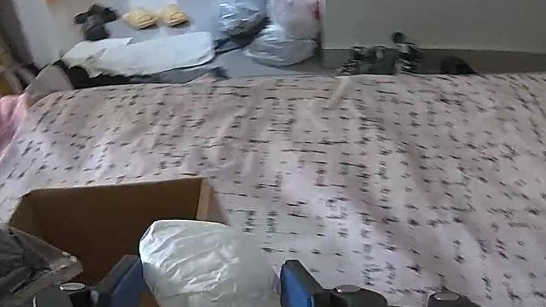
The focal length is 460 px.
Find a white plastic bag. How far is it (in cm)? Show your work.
Location: (206, 274)
Opposite edges: (155, 298), (256, 246)
Size in the image = √((256 − 155)² + (298 − 246)²) = 114 px
Real size ≈ 3.5 cm
Depth = focal length × real size / size in the image = 460 × 3.5 / 114 = 14.1 cm
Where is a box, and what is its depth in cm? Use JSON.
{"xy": [99, 225], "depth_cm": 35.5}
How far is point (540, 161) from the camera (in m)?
0.407
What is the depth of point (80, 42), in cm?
210.0
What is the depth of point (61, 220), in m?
0.359
